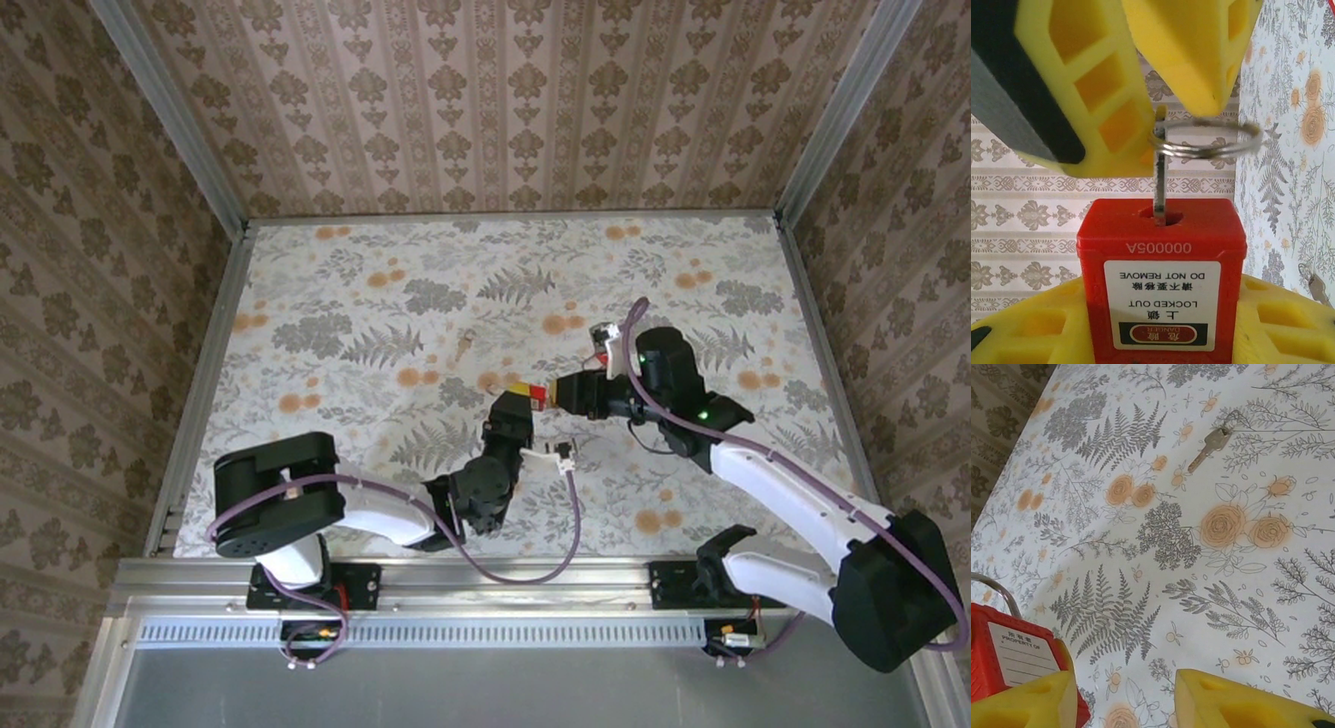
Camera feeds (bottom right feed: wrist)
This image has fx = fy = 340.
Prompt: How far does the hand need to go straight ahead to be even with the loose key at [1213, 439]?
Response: Around 27.1 cm to go.

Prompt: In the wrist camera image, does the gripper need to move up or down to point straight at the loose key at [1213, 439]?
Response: Shift up, then it points at the loose key at [1213, 439].

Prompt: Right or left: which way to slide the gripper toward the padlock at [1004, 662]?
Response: Should be left.

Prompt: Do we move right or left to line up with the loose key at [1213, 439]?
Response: Confirmed: right.

